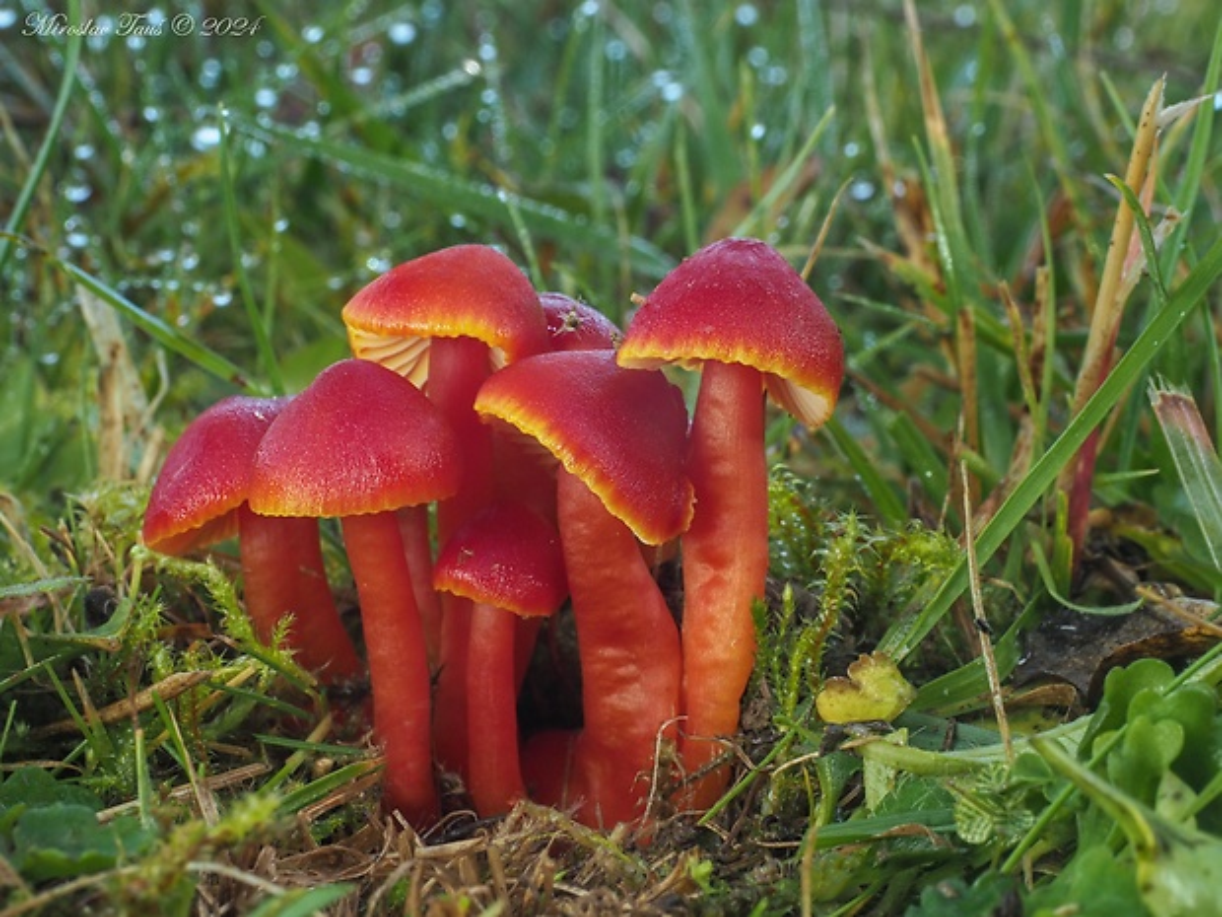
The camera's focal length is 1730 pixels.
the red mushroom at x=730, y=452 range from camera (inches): 5.9
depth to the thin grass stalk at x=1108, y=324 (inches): 6.5
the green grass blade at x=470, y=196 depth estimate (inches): 8.4
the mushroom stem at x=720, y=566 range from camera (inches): 6.0
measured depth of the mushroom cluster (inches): 6.1
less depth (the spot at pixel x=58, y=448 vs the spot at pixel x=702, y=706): spot at pixel x=702, y=706
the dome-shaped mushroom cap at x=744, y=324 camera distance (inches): 5.5
